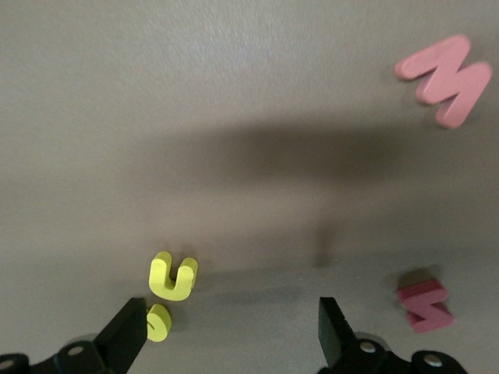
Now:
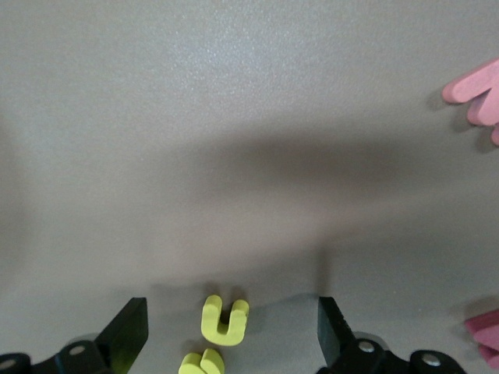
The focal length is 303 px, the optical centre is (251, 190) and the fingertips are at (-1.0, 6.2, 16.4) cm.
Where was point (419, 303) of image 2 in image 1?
[358, 271]
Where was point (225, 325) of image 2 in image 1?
[173, 281]
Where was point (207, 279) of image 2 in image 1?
[158, 235]
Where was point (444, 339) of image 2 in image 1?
[377, 306]
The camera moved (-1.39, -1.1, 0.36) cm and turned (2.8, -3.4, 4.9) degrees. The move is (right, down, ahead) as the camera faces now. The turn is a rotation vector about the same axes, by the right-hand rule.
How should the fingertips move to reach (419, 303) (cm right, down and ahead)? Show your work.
Match in image 1: (358, 271)
Lens distortion: small
Without the rotation = (358, 271) rotated by (-2.8, 3.4, -4.9) degrees = (388, 279)
Parallax in x = 388 - 419 = -31 px
Pixels from centre = 388 - 251 = 137 px
Depth = (focal length · move right - pixels from centre · move ahead) / parallax = (303 · (-1.39) - 137 · 0.36) / (-31) = (-421.17 - 49.32) / (-31) = -470.49 / (-31) = 15.2 cm
Right of the camera = (x - centre x) · depth / focal length = (419 - 251) · 15.2 / 303 = 8.4 cm
Down from the camera = (y - centre y) · depth / focal length = (303 - 190) · 15.2 / 303 = 5.7 cm
From the fingertips = (right, down, depth) - fingertips = (8.4, 5.7, 15.2) - (-1.0, 6.2, 16.4) = (9.4, -0.5, -1.2) cm
Between the fingers? no
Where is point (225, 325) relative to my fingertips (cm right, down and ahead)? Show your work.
Match in image 1: (173, 281)
Lens distortion: small
Without the rotation = (173, 281) rotated by (-2.8, 3.4, -4.9) degrees = (199, 302)
Parallax in x = 199 - 225 = -26 px
Pixels from centre = 199 - 251 = -52 px
Depth = (focal length · move right - pixels from centre · move ahead) / parallax = (303 · (-1.39) - (-52) · 0.36) / (-26) = (-421.17 - (-18.72)) / (-26) = -402.45 / (-26) = 15.5 cm
Right of the camera = (x - centre x) · depth / focal length = (225 - 251) · 15.5 / 303 = -1.3 cm
Down from the camera = (y - centre y) · depth / focal length = (325 - 190) · 15.5 / 303 = 6.9 cm
From the fingertips = (right, down, depth) - fingertips = (-1.3, 6.9, 15.5) - (-1.0, 6.2, 16.4) = (-0.3, 0.7, -0.9) cm
Between the fingers? yes
